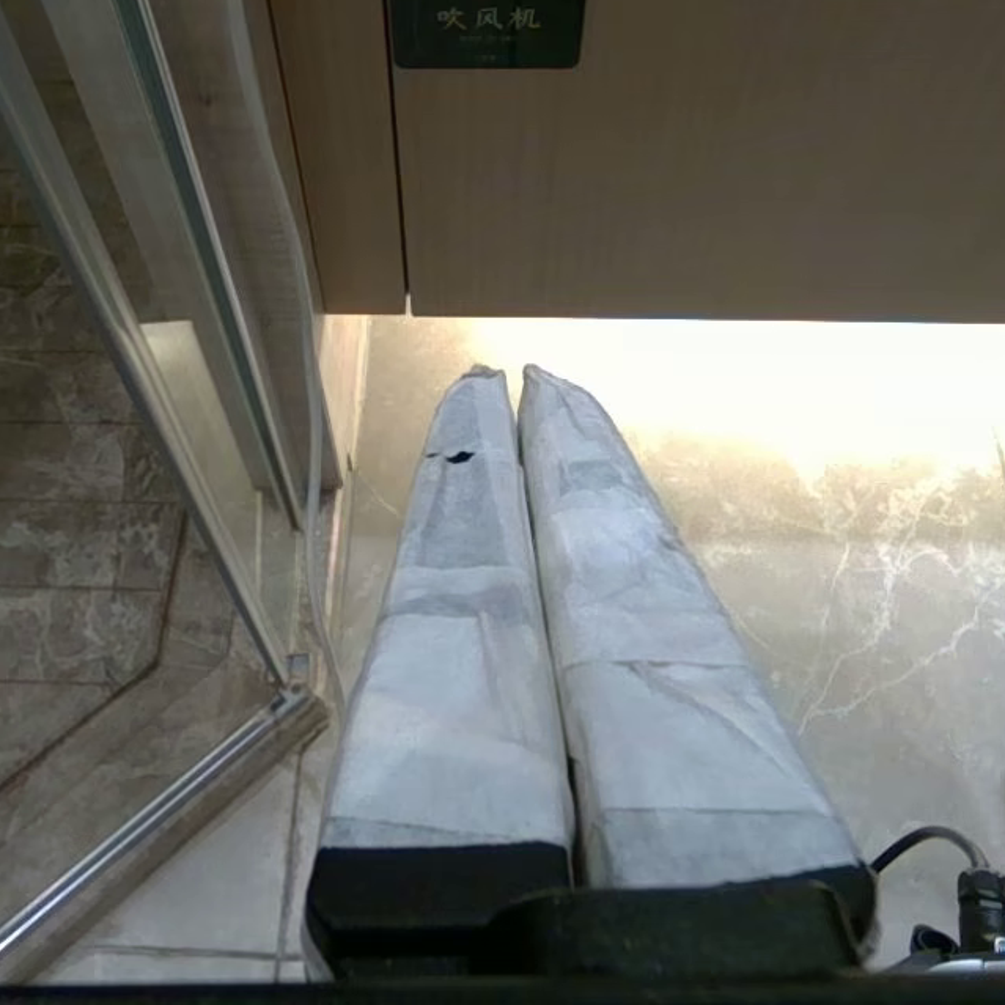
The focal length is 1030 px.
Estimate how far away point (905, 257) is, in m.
0.637
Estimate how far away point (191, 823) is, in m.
0.690
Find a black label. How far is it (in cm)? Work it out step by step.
Pixel: (466, 27)
Endpoints: (390, 26), (582, 26)
Size in the image = 582 - 390 = 192 px
True size: about 9.5 cm
Distance from the camera = focal length * true size / size in the image = 1030 * 9.5 / 192 = 51.0 cm
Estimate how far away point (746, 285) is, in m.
0.661
